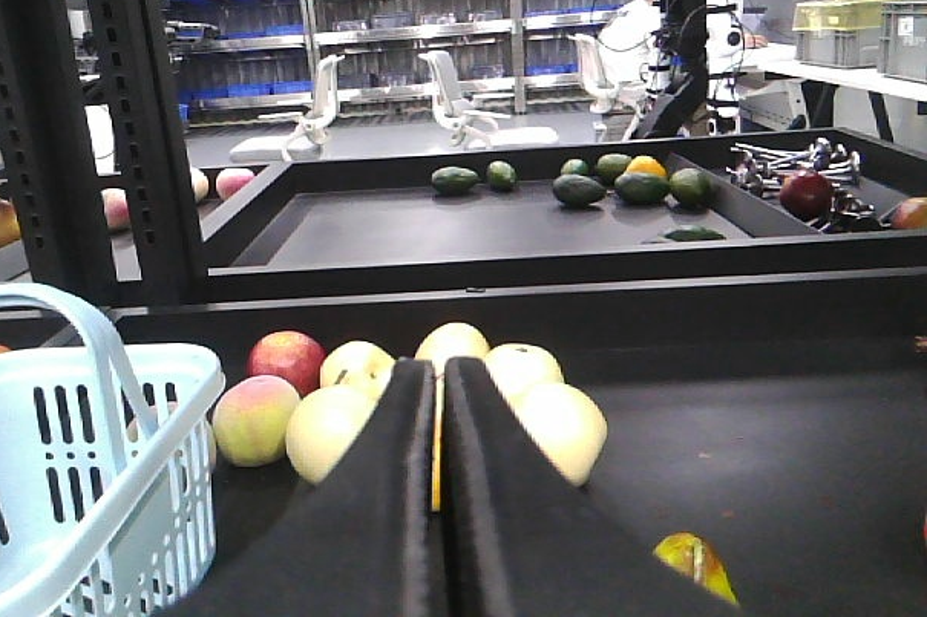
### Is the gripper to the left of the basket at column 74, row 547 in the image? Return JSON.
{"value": false}

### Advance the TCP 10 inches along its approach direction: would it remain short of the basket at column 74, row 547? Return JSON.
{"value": false}

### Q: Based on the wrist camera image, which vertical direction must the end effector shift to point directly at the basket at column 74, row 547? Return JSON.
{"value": "down"}

